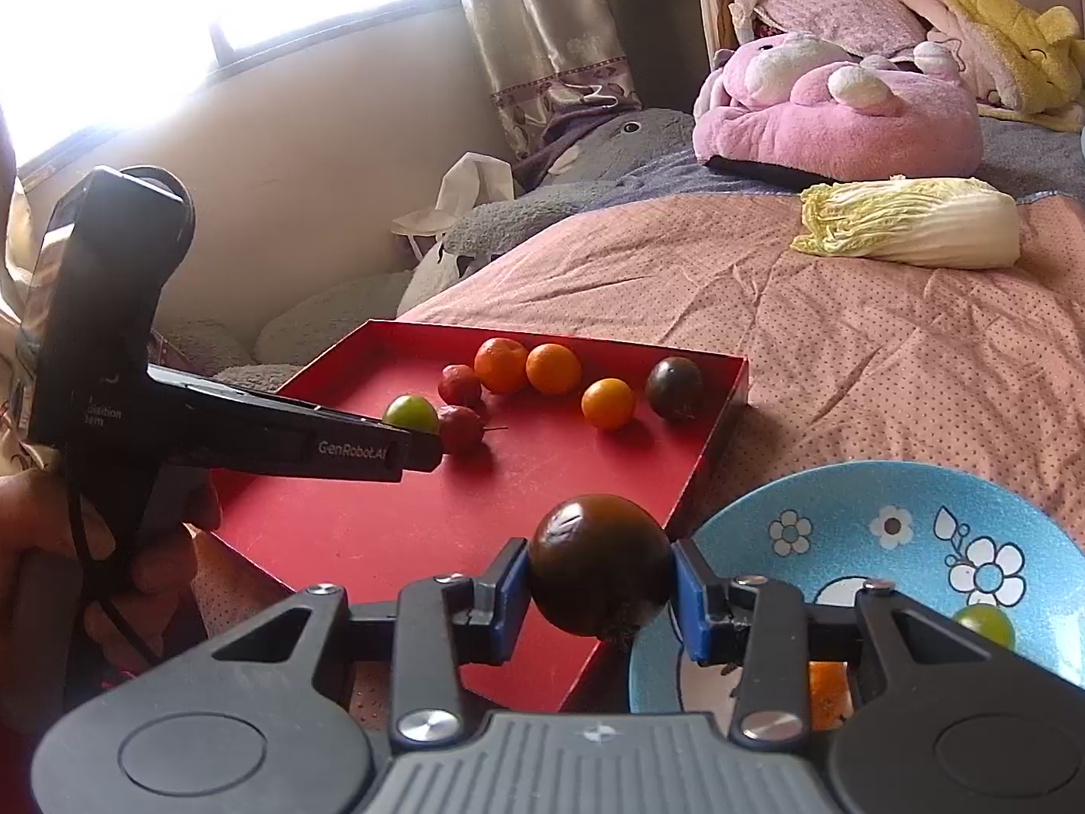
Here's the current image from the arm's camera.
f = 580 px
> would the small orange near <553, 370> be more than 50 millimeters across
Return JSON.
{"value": false}
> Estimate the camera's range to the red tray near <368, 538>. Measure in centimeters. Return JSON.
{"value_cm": 31.1}
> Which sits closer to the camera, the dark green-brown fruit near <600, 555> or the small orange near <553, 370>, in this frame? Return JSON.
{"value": "dark green-brown fruit"}
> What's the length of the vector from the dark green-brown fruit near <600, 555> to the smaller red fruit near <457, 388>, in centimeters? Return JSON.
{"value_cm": 28.0}
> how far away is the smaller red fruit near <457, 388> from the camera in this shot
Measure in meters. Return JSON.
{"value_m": 0.382}
